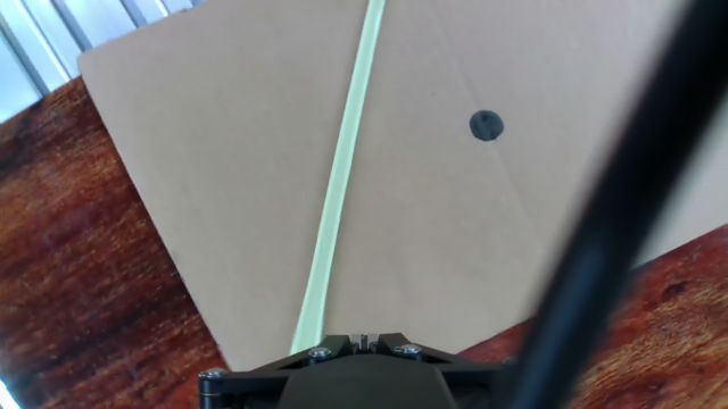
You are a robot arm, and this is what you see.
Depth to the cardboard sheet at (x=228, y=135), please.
0.343 meters
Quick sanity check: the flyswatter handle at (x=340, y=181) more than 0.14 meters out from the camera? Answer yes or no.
Yes
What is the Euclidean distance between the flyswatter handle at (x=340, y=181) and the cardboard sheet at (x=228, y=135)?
0.081 meters
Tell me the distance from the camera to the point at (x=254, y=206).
0.345 meters
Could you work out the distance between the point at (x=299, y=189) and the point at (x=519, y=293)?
0.167 meters
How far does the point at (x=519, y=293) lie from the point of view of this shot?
0.355 meters
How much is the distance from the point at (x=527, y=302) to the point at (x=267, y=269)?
0.179 meters
